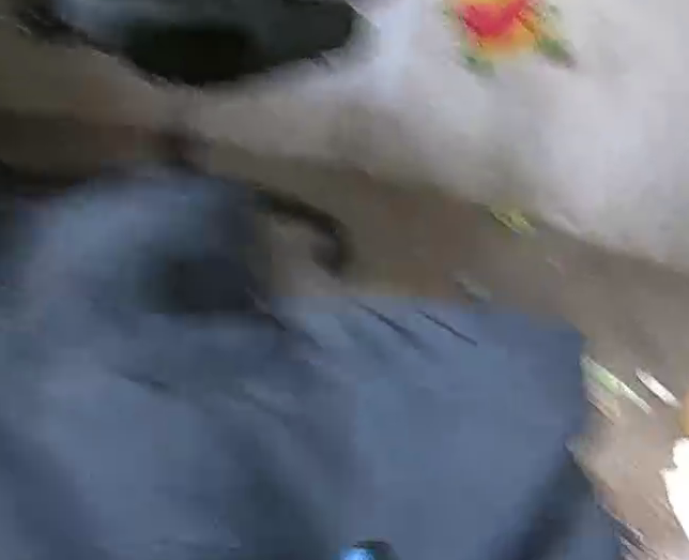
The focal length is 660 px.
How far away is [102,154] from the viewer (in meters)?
1.552

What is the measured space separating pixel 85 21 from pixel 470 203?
1274mm

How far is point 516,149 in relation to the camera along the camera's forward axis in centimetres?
184.1

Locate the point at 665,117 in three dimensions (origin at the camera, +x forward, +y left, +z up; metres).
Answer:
(1.760, -0.988, 0.505)

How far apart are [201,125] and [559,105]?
101.8cm

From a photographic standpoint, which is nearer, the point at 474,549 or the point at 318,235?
the point at 474,549

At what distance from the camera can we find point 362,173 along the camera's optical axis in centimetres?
179.8

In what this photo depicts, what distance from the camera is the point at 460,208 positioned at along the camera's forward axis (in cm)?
179.4

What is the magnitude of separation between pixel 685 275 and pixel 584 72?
0.704 metres

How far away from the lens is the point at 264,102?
69.51 inches

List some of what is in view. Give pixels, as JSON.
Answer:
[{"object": "jacket", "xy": [46, 413]}]

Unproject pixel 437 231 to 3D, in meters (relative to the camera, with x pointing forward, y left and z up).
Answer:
(1.625, -0.233, 0.122)

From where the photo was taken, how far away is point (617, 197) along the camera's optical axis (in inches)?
74.85

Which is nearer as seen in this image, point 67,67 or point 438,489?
point 438,489

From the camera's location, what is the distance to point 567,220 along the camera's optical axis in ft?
6.385

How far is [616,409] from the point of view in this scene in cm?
122.2

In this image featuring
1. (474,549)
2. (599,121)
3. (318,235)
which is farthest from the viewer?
(599,121)

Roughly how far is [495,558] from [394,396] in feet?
0.284
